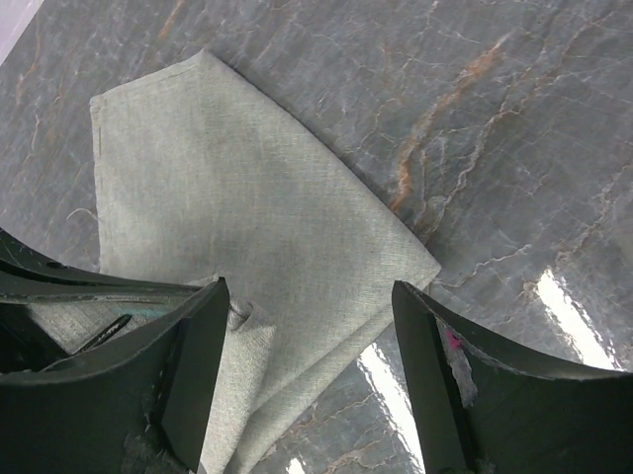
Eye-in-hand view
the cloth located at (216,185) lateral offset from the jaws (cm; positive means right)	-7.7
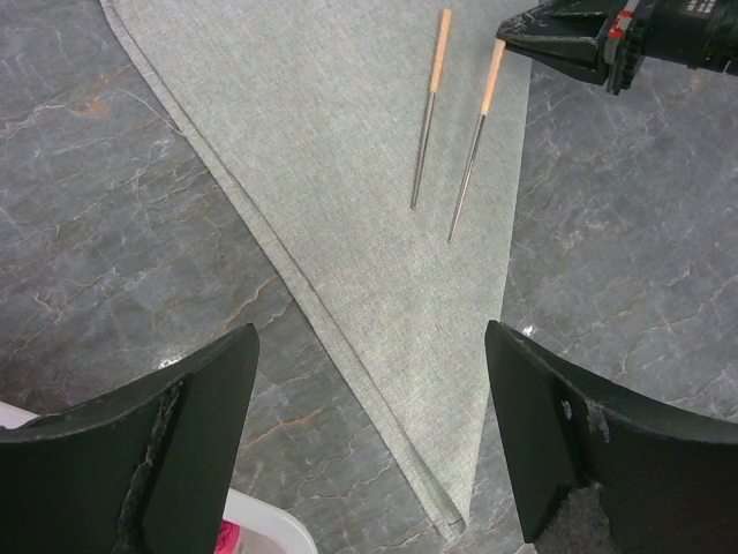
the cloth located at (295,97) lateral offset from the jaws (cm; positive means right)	-6.0
